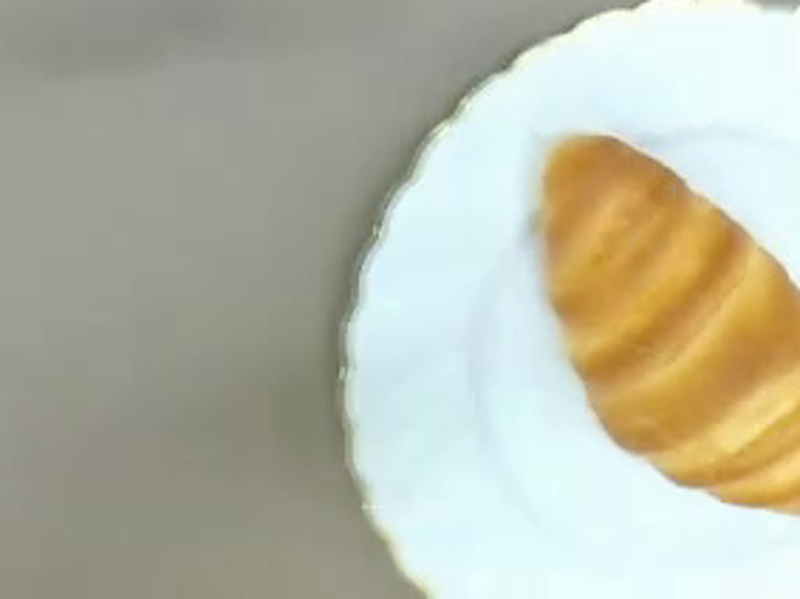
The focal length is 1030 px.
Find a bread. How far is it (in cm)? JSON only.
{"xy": [691, 320], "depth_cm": 27.4}
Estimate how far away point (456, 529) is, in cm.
31.4
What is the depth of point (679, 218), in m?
0.28
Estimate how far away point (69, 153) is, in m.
0.28
